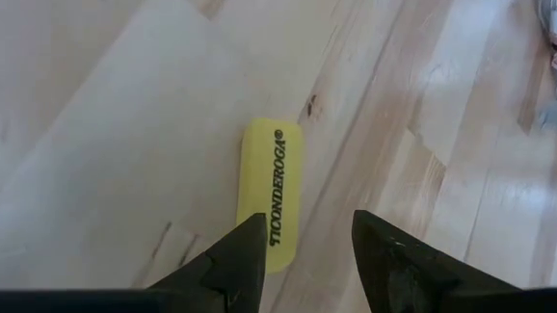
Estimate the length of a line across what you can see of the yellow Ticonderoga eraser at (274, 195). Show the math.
Physical size ≈ 2.4 cm
Edges: (239, 193), (298, 197)
Apparent size = √((298 - 239)² + (197 - 193)²) = 59 px
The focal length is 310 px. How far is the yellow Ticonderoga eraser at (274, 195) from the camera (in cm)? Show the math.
Distance from the camera = focal length × physical size / apparent size = 310 × 2.4 / 59 = 12.6 cm
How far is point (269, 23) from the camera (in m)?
0.128
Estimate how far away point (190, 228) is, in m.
0.109
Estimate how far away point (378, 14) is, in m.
0.163
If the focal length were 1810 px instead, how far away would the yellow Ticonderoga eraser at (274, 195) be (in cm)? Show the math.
Distance from the camera = focal length × physical size / apparent size = 1810 × 2.4 / 59 = 73.6 cm
